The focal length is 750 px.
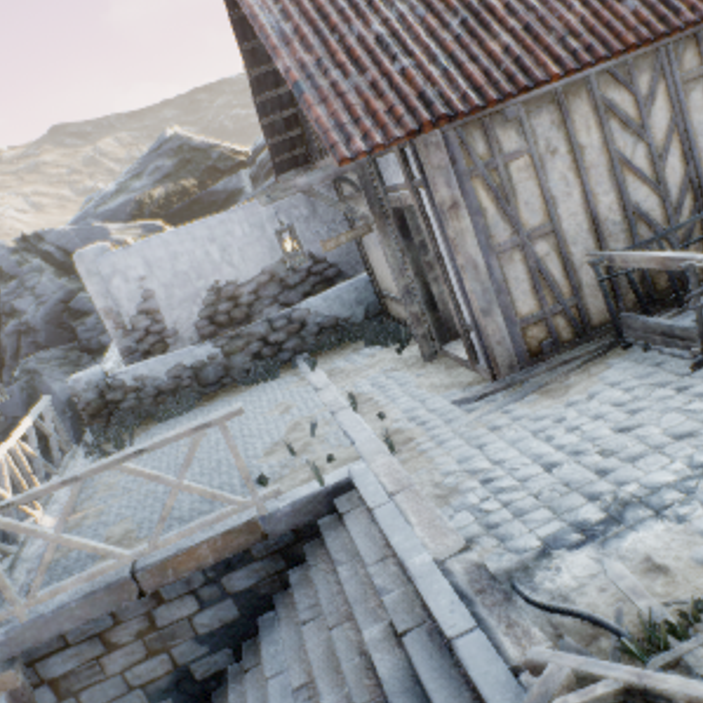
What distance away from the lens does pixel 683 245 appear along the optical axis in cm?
833

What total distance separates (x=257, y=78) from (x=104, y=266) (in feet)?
15.6

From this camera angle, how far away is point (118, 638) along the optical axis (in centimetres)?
770

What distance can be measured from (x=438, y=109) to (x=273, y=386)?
20.4 feet

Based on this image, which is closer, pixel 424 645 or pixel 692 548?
pixel 692 548

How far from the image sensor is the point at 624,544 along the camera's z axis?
15.9 feet

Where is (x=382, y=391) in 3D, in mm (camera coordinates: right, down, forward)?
(433, 557, 10164)

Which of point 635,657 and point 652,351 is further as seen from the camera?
point 652,351

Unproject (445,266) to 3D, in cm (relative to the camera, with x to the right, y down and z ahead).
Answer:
(113, -99, 892)

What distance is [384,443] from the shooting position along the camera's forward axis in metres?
8.30

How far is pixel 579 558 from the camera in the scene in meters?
4.90

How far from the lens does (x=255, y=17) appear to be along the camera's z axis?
9065mm

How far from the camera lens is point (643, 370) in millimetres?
7462

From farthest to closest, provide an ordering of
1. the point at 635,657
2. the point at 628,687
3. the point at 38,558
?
the point at 38,558
the point at 635,657
the point at 628,687

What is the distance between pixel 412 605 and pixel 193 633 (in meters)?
3.38

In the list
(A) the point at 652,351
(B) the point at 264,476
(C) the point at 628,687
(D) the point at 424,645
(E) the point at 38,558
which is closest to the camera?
(C) the point at 628,687

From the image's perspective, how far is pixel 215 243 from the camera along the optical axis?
1410cm

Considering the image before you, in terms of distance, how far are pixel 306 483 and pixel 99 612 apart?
7.92ft

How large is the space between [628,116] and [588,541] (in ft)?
17.5

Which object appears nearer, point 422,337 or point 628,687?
point 628,687

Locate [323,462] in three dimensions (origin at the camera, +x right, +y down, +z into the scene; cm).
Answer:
(-30, 126, 847)

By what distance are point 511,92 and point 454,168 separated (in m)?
0.94

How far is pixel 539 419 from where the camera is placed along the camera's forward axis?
729 cm
